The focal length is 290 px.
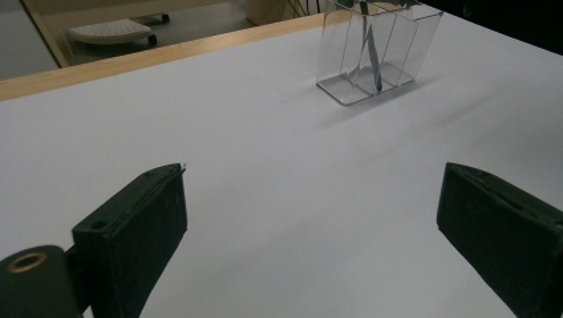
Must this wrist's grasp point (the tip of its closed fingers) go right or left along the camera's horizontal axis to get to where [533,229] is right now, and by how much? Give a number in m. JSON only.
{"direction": "right", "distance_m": 0.046}

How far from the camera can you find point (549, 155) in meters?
0.284

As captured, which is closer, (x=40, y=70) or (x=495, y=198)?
(x=495, y=198)

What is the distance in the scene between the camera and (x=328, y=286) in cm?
18.9

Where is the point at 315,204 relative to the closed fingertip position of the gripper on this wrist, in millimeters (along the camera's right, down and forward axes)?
(18, 30, 121)

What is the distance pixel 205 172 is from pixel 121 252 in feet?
0.643

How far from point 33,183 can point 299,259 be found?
22.8 centimetres

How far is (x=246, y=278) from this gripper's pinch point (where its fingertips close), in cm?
11.1

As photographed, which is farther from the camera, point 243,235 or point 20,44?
point 20,44

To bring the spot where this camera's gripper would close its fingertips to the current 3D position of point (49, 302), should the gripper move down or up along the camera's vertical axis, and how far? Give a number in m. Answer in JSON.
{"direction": "down", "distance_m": 0.017}

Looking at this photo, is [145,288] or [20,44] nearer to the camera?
[145,288]

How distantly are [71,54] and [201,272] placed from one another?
1731 millimetres

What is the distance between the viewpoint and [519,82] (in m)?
0.382

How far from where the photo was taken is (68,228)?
0.694 ft

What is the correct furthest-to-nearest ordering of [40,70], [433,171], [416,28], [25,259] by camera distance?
1. [40,70]
2. [416,28]
3. [433,171]
4. [25,259]

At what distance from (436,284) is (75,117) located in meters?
0.363

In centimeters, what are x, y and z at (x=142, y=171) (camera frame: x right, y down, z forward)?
(-12.2, 1.1, 25.3)

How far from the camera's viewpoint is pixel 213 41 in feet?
1.565

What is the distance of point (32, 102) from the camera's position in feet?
1.034

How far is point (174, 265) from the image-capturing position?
0.195m

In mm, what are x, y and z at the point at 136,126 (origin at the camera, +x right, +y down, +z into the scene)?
(-150, -33, 295)

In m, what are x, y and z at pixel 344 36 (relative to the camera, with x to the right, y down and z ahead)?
(0.063, -0.123, 0.289)

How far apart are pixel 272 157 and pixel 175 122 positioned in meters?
0.113

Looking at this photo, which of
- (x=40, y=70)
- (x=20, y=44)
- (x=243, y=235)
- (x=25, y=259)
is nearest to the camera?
(x=25, y=259)

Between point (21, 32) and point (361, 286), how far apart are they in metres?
1.418

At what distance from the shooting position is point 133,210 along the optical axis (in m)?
0.068

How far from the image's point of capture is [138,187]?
0.076 metres
